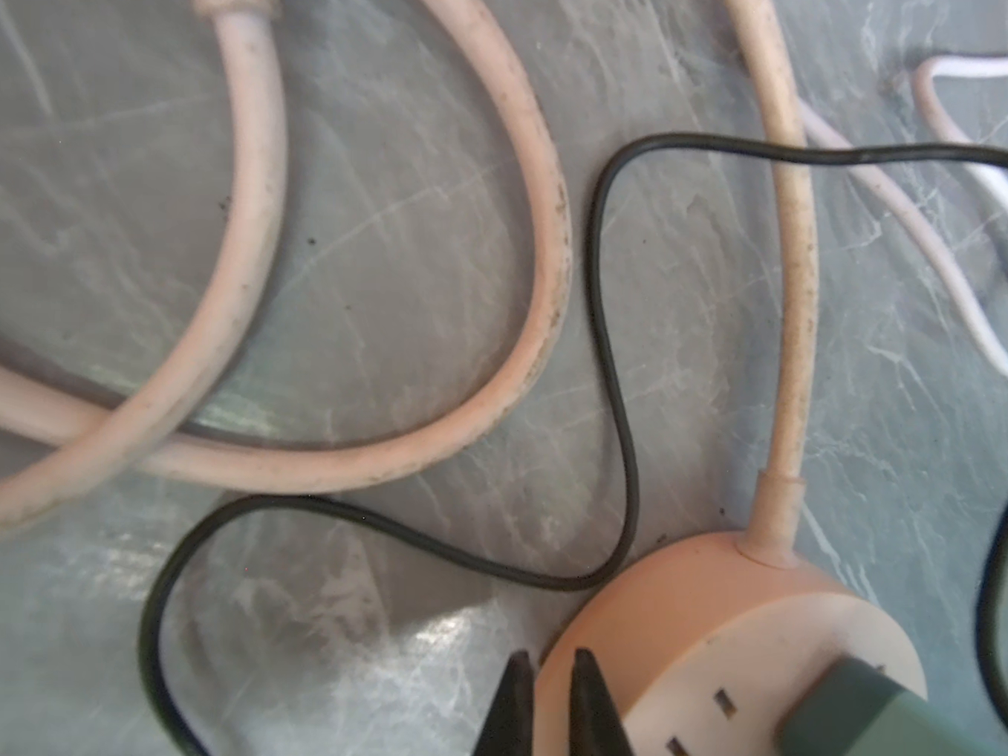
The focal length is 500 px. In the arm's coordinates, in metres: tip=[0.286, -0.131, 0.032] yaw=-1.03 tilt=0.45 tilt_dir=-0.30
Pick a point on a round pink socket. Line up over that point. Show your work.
Round pink socket: at (721, 620)
Where the gripper would land: (515, 615)
Gap right in the image ≈ 0.033 m
Gap up in the image ≈ 0.010 m
Image right, in the arm's axes = (cos(yaw), sin(yaw)) = (cos(-1.03), sin(-1.03)) = (0.515, -0.857)
Image up, in the arm's axes = (-sin(yaw), cos(yaw)) = (0.857, 0.515)
Move = gap right × image right + gap up × image up = 0.033 × (0.515, -0.857) + 0.010 × (0.857, 0.515) = (0.026, -0.023) m
Goal = tip + move = (0.286, -0.131) + (0.026, -0.023) = (0.312, -0.154) m
Length of the move = √(0.026² + (-0.023)²) = 0.035 m
Lined up before the move (within 0.02 m)? 0.035 ≥ 0.02, so no
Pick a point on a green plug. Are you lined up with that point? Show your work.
Green plug: at (882, 735)
Where the gripper would land: (515, 615)
Gap right in the image ≈ 0.054 m
Gap up in the image ≈ -0.006 m
Image right, in the arm's axes = (cos(yaw), sin(yaw)) = (cos(-1.03), sin(-1.03)) = (0.515, -0.857)
Image up, in the arm's axes = (-sin(yaw), cos(yaw)) = (0.857, 0.515)
Move = gap right × image right + gap up × image up = 0.054 × (0.515, -0.857) + (-0.006) × (0.857, 0.515) = (0.023, -0.049) m
Goal = tip + move = (0.286, -0.131) + (0.023, -0.049) = (0.309, -0.180) m
Length of the move = √(0.023² + (-0.049)²) = 0.054 m
Lined up (within 0.02 m)? 0.054 ≥ 0.02, so no
